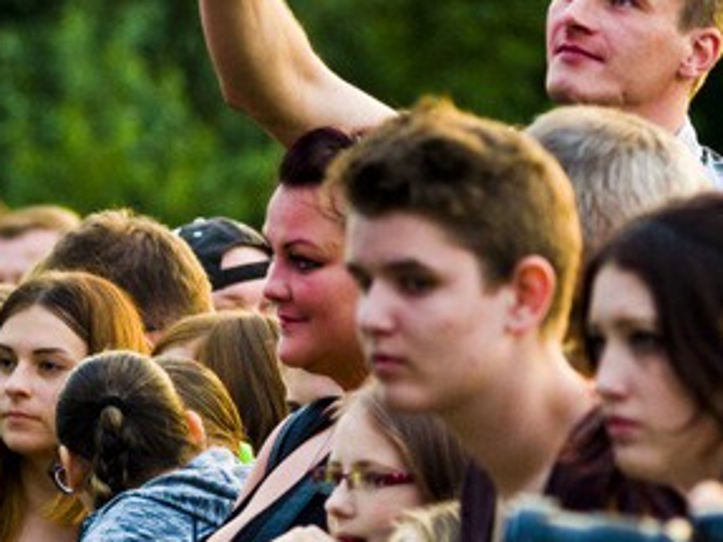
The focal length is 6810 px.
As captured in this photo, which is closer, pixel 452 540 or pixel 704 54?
pixel 452 540

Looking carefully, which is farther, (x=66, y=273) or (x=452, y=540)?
(x=66, y=273)

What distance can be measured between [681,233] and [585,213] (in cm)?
139

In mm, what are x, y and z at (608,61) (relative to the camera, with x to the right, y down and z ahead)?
(455, -385, 12560)

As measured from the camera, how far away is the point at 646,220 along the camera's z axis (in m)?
8.38

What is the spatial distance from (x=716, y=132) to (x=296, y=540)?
47355 millimetres

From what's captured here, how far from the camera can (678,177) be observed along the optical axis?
9.82m

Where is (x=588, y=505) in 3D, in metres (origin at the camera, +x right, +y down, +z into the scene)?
(0.28, 0.29, 8.47)

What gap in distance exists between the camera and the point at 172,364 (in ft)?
42.8

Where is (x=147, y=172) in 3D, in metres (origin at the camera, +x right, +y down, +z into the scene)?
(-1.41, -0.64, 44.81)

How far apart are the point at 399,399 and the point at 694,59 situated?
13.1ft

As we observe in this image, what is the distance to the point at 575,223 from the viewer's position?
9113mm

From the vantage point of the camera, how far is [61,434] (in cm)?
1247

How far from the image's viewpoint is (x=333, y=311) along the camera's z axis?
1184 cm

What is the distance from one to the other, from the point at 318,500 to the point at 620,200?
6.17 ft

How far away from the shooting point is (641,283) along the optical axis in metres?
8.21

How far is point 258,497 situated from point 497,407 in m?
2.99

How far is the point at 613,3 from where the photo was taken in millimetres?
12647

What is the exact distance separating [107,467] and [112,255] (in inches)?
105

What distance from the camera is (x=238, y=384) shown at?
14.0 m
